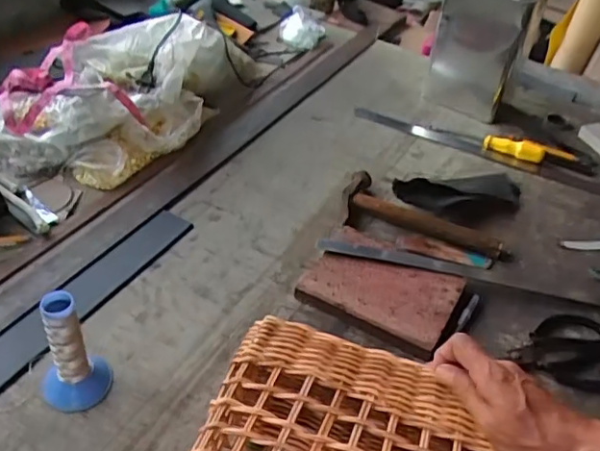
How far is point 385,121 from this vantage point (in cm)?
110.9

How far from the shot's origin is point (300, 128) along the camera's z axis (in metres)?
1.043

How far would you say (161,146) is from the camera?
0.931 meters

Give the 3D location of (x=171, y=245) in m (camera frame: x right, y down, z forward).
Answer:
(-0.175, 0.027, 0.809)

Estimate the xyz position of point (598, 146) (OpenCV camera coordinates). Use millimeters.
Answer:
(549, -145, 1082)

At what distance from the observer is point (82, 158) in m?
0.920

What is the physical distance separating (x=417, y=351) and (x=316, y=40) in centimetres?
82.3

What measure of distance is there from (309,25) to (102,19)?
0.454m

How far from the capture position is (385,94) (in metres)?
1.171

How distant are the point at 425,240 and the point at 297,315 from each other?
23.3cm

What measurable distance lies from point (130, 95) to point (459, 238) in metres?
0.546

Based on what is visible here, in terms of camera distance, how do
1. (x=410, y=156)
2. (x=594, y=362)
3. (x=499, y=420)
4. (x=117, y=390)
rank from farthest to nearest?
1. (x=410, y=156)
2. (x=594, y=362)
3. (x=117, y=390)
4. (x=499, y=420)

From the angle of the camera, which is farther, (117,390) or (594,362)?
(594,362)

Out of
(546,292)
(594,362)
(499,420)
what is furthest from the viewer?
(546,292)

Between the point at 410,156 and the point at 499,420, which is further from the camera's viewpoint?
the point at 410,156

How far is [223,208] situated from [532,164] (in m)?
0.549

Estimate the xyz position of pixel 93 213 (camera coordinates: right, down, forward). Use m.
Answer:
(-0.292, -0.016, 0.844)

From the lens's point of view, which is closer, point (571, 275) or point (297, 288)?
point (297, 288)

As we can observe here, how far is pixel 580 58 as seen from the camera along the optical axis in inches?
82.29

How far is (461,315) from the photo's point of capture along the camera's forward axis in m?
0.746

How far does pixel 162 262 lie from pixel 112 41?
424mm

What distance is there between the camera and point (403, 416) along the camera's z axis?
1.613 feet

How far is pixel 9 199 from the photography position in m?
0.833
